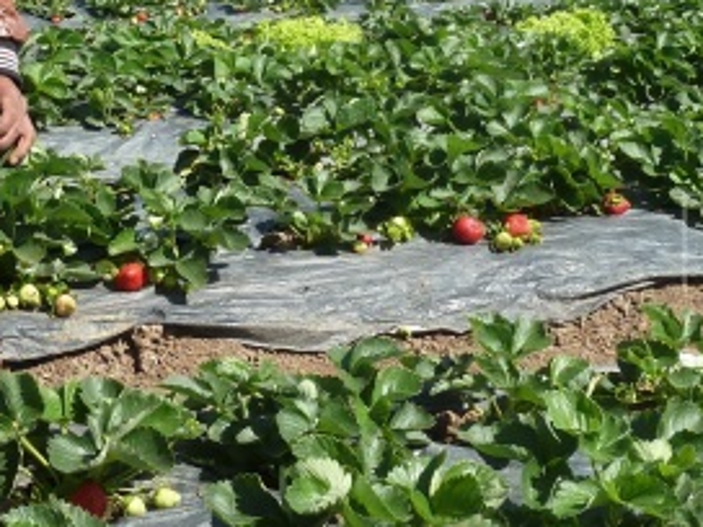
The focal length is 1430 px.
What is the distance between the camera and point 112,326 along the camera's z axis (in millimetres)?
3947

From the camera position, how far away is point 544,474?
2790mm

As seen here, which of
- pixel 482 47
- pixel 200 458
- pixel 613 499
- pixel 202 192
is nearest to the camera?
pixel 613 499

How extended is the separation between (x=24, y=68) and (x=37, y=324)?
2.28 metres

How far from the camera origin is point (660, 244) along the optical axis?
4.73m

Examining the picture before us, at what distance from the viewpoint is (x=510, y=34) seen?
25.4ft

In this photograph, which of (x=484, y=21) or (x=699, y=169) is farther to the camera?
(x=484, y=21)

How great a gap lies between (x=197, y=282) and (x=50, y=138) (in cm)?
203

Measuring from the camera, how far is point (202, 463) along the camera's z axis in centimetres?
320

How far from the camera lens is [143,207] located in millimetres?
4442

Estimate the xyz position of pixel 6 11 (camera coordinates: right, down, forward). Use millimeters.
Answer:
(-1009, -737, 4162)

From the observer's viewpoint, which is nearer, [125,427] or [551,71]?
[125,427]

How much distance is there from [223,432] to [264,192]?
1.43 meters

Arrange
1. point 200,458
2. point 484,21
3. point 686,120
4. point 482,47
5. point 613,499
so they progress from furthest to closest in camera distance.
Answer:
point 484,21, point 482,47, point 686,120, point 200,458, point 613,499

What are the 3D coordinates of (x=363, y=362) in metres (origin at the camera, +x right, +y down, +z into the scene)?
(0.03, 0.23, 3.29)

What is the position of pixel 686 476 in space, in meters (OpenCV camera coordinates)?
(0.66, 0.42, 2.82)

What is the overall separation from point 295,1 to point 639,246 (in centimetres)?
579

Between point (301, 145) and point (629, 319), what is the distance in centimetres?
146

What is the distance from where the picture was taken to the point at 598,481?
271 cm

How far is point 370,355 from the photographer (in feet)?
10.9

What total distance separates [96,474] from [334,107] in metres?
2.44

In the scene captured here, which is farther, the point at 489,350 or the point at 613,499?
the point at 489,350

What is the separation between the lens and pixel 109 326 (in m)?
3.95
